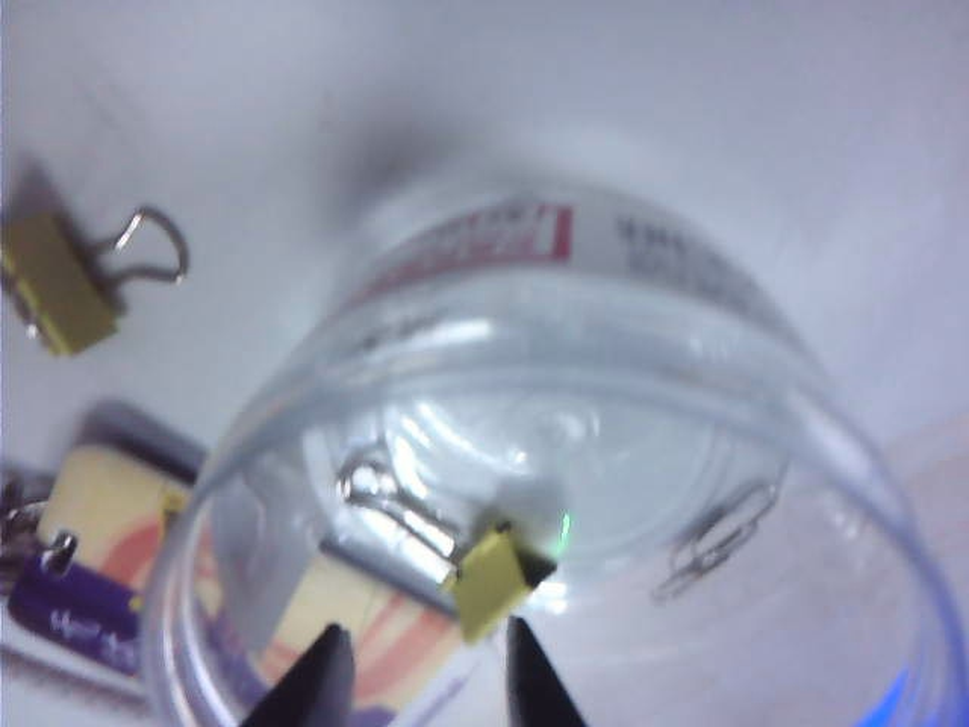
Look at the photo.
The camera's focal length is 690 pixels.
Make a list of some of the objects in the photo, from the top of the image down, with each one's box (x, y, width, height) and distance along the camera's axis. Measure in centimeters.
clear plastic cup: [142, 191, 827, 536], 13.3 cm
yellow binder clip: [2, 209, 186, 147], 13.0 cm
yellow binder clip: [338, 454, 218, 190], 15.1 cm
silver paper clip: [651, 477, 129, 126], 15.2 cm

